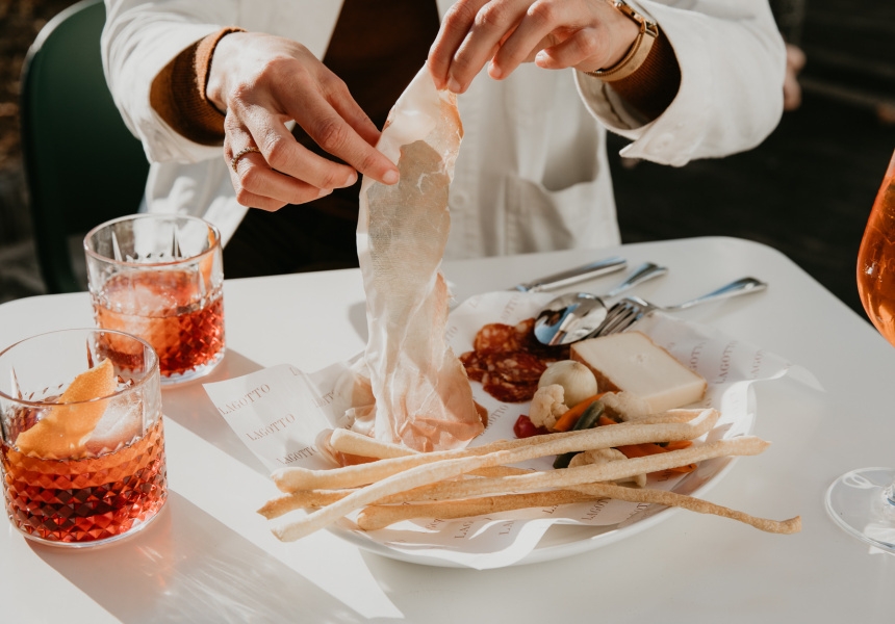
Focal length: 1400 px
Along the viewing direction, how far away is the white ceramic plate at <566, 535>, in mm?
708 millimetres
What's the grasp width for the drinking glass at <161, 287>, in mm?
88 millimetres
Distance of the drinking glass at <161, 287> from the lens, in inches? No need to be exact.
34 inches
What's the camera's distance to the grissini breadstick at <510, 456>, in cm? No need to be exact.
72 centimetres
